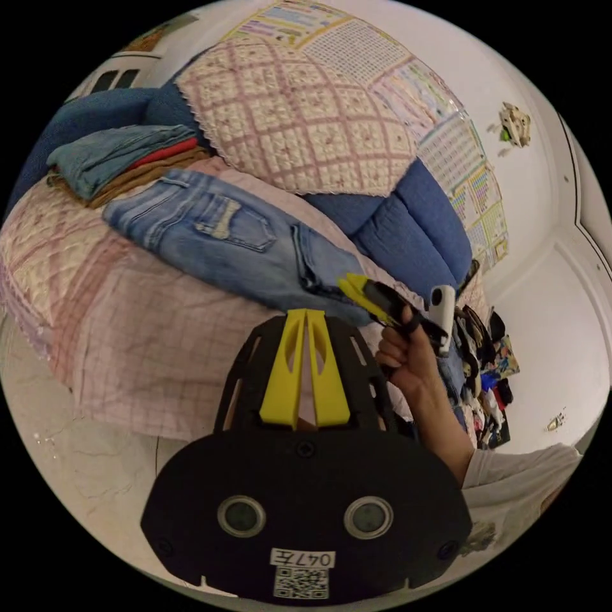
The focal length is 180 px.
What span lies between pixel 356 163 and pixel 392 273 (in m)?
0.534

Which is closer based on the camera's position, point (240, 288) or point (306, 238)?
point (240, 288)

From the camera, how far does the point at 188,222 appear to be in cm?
22.5

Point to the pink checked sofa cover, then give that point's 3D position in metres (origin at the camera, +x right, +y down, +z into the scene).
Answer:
(159, 344), at (-0.154, 0.034, 0.144)

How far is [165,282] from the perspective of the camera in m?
0.174

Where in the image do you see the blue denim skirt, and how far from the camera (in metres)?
(242, 248), 0.271 metres

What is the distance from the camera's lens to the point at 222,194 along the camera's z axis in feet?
1.048

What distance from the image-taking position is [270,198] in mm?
440

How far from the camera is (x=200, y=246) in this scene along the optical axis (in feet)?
0.684

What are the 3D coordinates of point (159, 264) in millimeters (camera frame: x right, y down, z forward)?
(-191, -58, 176)

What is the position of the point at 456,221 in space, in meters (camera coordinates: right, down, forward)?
(0.831, -0.509, 0.743)

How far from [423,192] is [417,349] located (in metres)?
0.835

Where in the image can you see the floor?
(64, 433)

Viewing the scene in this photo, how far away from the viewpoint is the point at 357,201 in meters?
0.594

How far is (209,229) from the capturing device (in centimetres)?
24.6

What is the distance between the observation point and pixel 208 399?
155 millimetres

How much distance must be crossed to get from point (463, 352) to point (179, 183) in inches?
48.52

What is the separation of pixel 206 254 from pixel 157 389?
17.5cm

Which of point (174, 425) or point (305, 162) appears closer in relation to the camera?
point (174, 425)

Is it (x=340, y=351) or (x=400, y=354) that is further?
(x=400, y=354)

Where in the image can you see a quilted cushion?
(299, 121)
